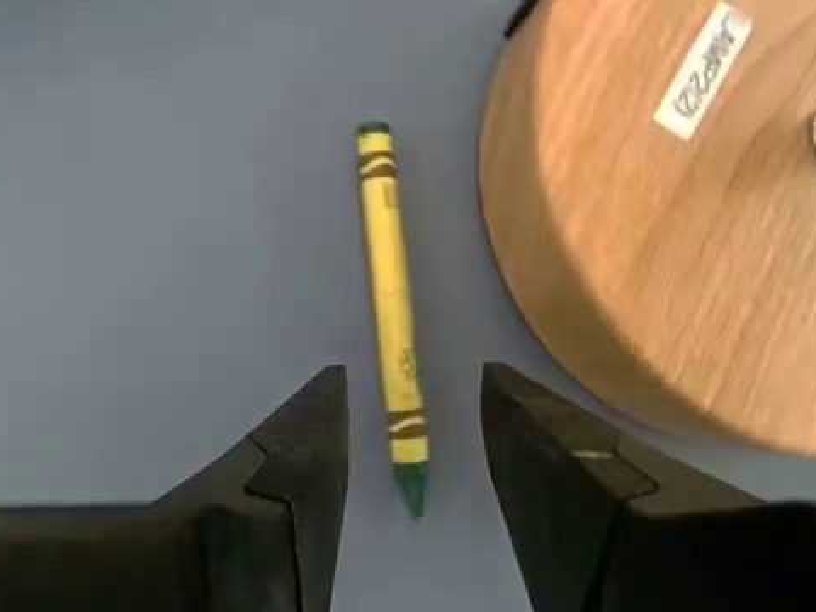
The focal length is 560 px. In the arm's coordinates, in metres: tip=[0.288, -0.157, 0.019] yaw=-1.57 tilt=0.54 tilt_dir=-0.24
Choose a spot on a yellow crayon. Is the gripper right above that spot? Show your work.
Yellow crayon: pixel (408, 444)
Going straight down, the gripper lands at: (397, 401)
Offset right in the picture: about 0.002 m
Offset up in the picture: about -0.010 m
Picture right, in the arm's axes = (cos(yaw), sin(yaw)) = (cos(-1.57), sin(-1.57)) = (0.001, -1.000)
Picture up, in the arm's axes = (-sin(yaw), cos(yaw)) = (1.000, 0.001)
Move = offset right * picture right + offset up * picture up = 0.002 * (0.001, -1.000) + (-0.010) * (1.000, 0.001) = (-0.010, -0.002) m
Goal = tip + move = (0.288, -0.157) + (-0.010, -0.002) = (0.278, -0.159) m
Distance to move = sqrt((-0.010)^2 + (-0.002)^2) = 0.010 m
Lined up (within 0.02 m)? 0.010 < 0.02, so yes
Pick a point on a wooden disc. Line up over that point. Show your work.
Wooden disc: pixel (699, 254)
Going straight down, the gripper lands at: (397, 401)
Offset right in the picture: about 0.058 m
Offset up in the picture: about 0.030 m
Picture right, in the arm's axes = (cos(yaw), sin(yaw)) = (cos(-1.57), sin(-1.57)) = (0.001, -1.000)
Picture up, in the arm's axes = (-sin(yaw), cos(yaw)) = (1.000, 0.001)
Move = offset right * picture right + offset up * picture up = 0.058 * (0.001, -1.000) + 0.030 * (1.000, 0.001) = (0.030, -0.058) m
Goal = tip + move = (0.288, -0.157) + (0.030, -0.058) = (0.318, -0.215) m
Distance to move = sqrt(0.030^2 + (-0.058)^2) = 0.065 m
Lined up to begin with (within 0.02 m)? 0.065 >= 0.02, so no
